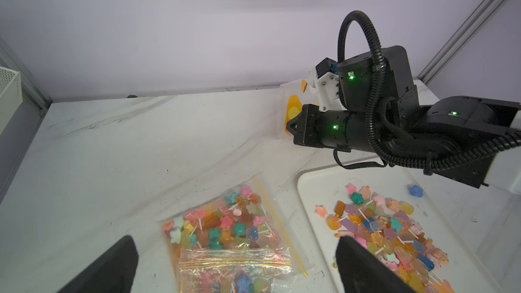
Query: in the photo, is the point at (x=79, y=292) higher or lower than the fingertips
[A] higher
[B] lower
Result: [B]
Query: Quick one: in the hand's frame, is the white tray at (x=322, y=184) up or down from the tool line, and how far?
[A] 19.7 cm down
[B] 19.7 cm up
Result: [A]
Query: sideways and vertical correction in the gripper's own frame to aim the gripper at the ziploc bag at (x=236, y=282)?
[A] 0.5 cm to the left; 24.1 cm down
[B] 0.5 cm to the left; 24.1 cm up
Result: [A]
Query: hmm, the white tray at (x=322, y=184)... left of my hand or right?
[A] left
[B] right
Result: [B]
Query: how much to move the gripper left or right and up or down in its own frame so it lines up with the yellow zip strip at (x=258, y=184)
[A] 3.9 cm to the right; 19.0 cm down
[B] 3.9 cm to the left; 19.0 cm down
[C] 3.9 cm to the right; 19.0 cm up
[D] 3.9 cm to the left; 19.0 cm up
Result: [A]
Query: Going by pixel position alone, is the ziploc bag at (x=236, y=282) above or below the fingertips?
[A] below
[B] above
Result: [A]
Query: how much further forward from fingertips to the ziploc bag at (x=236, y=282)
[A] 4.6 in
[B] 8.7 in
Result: [A]
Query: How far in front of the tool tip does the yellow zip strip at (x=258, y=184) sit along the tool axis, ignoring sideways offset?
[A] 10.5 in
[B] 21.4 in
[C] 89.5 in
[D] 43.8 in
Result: [A]
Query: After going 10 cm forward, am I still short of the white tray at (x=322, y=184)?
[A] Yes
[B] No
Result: [A]
